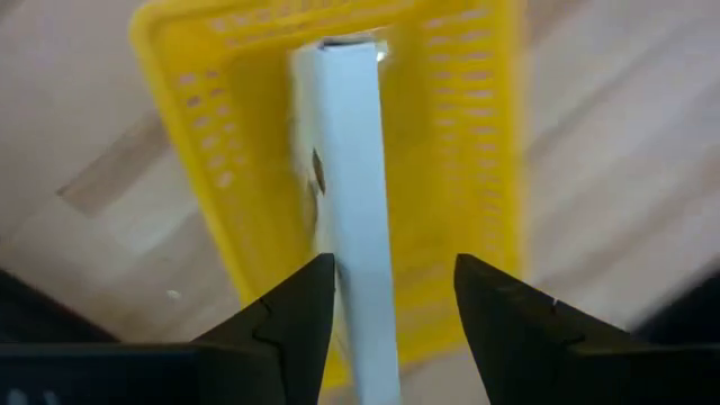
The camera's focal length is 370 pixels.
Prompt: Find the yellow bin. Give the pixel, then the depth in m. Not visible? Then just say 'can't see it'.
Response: <473, 147>, 0.173 m

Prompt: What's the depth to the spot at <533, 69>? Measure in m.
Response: 0.205 m

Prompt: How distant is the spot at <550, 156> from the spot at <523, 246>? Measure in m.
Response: 0.063 m

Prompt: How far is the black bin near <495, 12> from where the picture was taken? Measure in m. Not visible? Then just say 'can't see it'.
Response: can't see it

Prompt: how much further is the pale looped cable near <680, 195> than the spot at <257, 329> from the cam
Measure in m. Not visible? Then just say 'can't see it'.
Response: can't see it

